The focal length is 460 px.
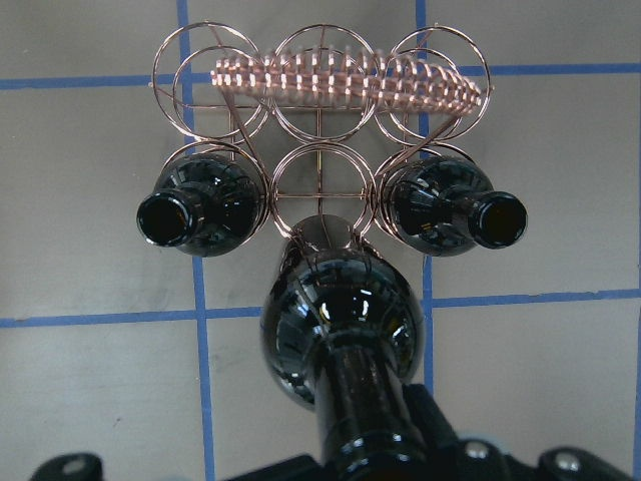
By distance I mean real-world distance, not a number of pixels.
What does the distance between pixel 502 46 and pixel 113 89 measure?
391mm

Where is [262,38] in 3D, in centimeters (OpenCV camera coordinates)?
(-6.3, -19.7, 45.7)

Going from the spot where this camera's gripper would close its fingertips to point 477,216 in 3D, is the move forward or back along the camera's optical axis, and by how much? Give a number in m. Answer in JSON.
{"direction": "forward", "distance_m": 0.069}

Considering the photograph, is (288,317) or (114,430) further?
(114,430)

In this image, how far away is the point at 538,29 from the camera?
0.468 metres

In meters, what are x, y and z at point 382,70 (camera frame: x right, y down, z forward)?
(0.019, -0.056, 0.156)

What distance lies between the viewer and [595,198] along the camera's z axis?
48.7cm

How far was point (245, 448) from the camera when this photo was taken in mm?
496

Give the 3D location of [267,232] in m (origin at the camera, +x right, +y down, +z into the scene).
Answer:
(-0.060, -0.005, 0.475)

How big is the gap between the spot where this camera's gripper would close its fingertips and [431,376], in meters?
0.364

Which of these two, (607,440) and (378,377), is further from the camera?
(607,440)

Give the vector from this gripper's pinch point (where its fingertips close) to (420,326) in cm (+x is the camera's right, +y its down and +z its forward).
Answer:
(3.0, -2.2, 4.1)

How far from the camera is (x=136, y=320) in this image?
478 millimetres

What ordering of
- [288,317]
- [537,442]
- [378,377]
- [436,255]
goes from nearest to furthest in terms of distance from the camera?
[378,377] < [288,317] < [436,255] < [537,442]

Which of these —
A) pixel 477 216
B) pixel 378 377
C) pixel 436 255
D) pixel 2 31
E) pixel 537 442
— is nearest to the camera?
pixel 378 377

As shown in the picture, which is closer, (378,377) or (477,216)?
(378,377)

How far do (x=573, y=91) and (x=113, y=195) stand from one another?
1.576 ft

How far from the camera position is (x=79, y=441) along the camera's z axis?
19.18 inches

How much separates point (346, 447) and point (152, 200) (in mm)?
154

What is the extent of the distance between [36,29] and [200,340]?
34.6cm

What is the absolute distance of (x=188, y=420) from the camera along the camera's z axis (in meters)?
0.490

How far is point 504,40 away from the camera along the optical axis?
46.7 cm

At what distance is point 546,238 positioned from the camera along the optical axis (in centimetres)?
48.9

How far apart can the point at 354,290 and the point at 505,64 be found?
0.385m

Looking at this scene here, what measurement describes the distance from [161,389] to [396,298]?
1.246 ft

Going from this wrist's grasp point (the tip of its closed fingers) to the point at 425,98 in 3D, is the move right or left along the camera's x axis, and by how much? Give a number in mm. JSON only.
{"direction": "right", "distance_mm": 24}

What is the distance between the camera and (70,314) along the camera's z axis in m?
0.474
